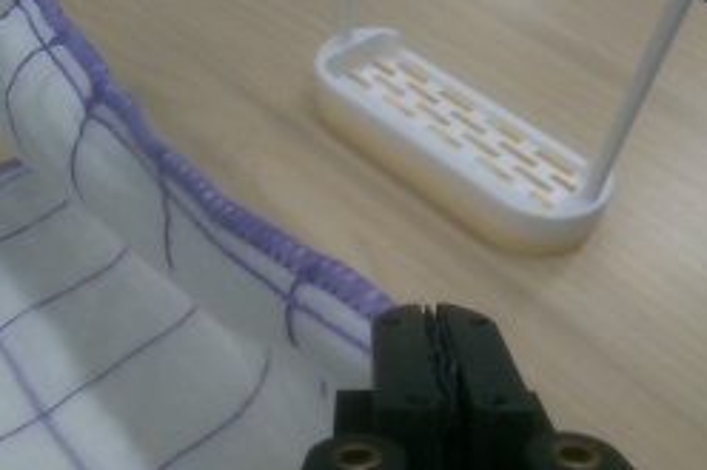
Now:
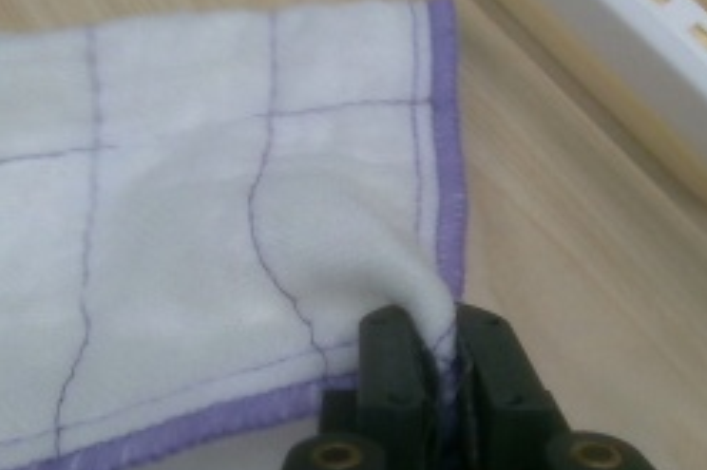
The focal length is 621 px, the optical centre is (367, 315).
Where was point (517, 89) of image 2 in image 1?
[386, 198]
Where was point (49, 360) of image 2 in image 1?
[123, 349]
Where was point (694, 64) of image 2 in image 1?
[471, 171]
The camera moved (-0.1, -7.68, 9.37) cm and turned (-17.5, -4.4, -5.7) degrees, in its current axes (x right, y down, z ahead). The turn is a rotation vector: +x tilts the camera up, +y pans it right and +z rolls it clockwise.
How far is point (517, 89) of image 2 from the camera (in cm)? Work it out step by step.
In image 1: (386, 198)
Lens distortion: small
Corrected for the turn = (386, 198) rotated by (17.5, 4.4, 5.7) degrees = (462, -13)
Parallax in y = -13 - 89 = -102 px
Pixels from centre = -13 - 315 = -328 px
Depth = (focal length * move down - pixels from centre * move ahead) / parallax = (621 * (-7.68) - (-328) * 9.37) / (-102) = (-4769.28 - (-3073.36)) / (-102) = -1695.92 / (-102) = 16.6 cm
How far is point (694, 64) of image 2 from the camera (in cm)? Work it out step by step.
In image 1: (471, 171)
Lens distortion: small
Corrected for the turn = (471, 171) rotated by (17.5, 4.4, 5.7) degrees = (564, -40)
Parallax in x = 564 - 694 = -130 px
Pixels from centre = 564 - 367 = 197 px
Depth = (focal length * move right - pixels from centre * move ahead) / parallax = (621 * (-0.1) - 197 * 9.37) / (-130) = (-62.1 - 1845.89) / (-130) = -1907.99 / (-130) = 14.7 cm
